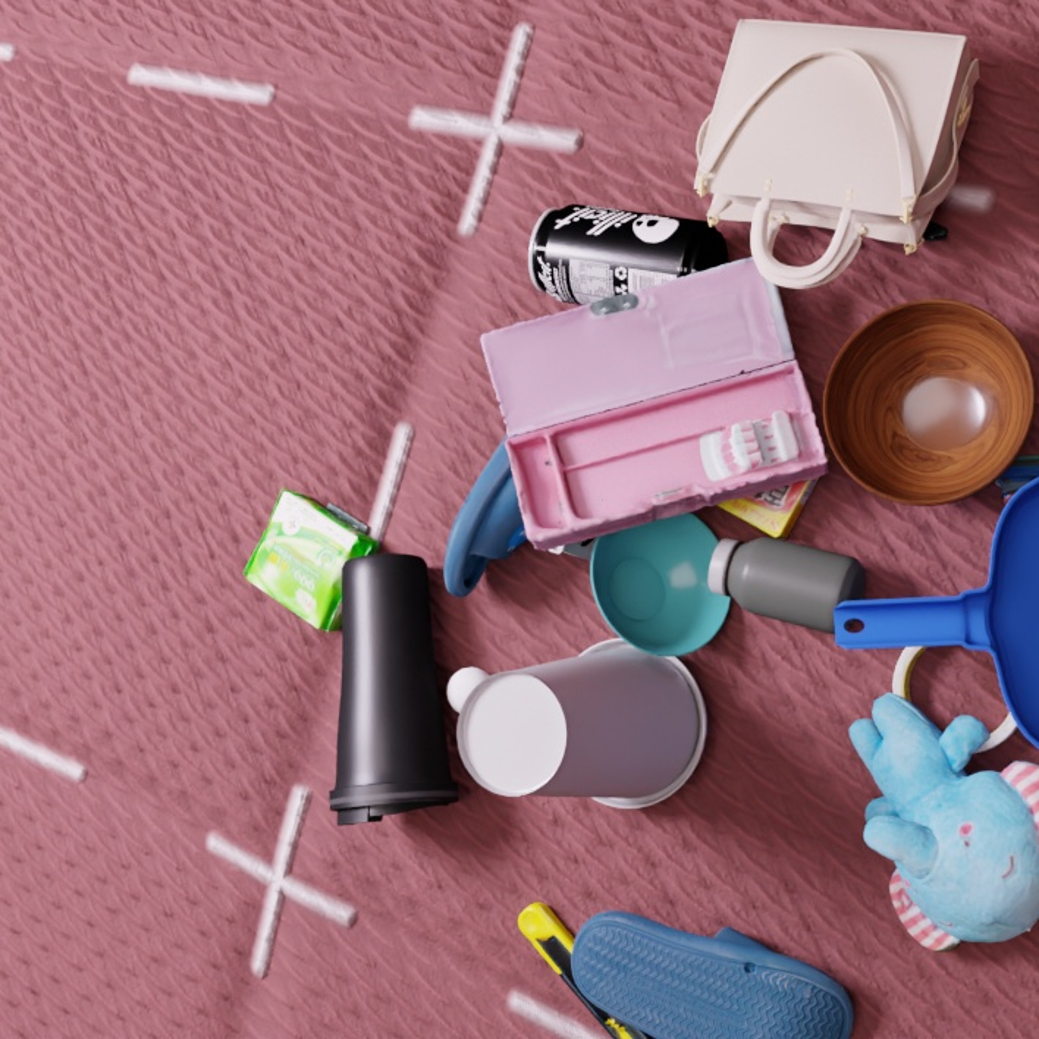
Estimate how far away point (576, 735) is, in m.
0.916
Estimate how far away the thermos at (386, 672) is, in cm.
113.1
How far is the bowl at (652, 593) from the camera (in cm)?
105.2
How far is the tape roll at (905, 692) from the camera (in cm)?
97.0
